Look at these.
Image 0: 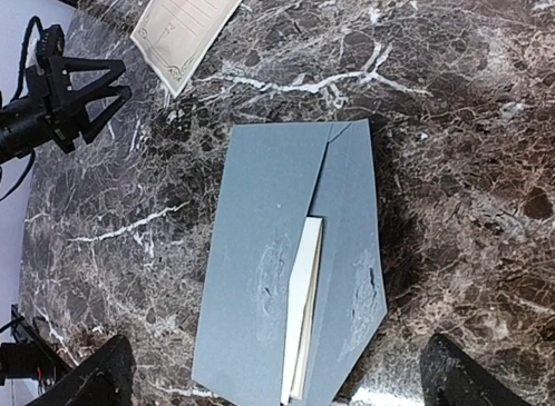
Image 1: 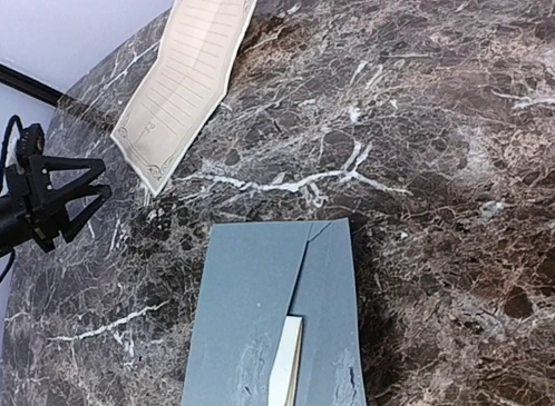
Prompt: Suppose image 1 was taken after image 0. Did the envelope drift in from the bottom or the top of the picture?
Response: The top.

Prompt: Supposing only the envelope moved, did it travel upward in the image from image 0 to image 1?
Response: No.

